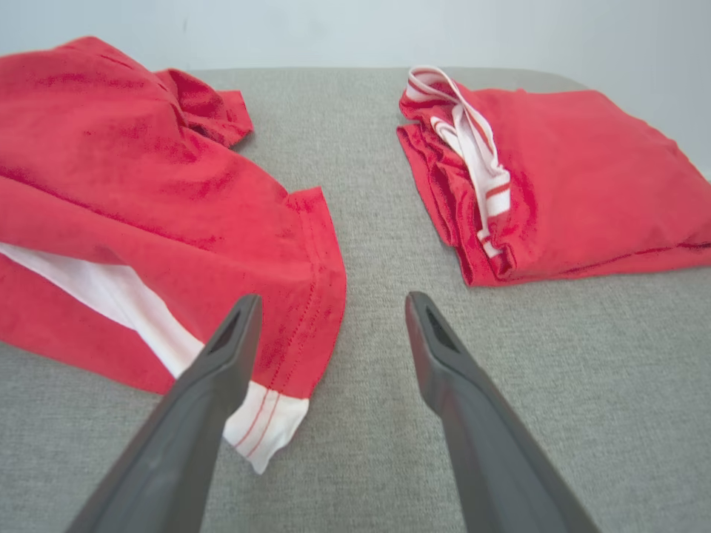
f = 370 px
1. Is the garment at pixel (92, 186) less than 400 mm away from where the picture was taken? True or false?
True.
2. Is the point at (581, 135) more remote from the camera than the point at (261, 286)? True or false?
True.
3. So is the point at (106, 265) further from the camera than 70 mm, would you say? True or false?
True.
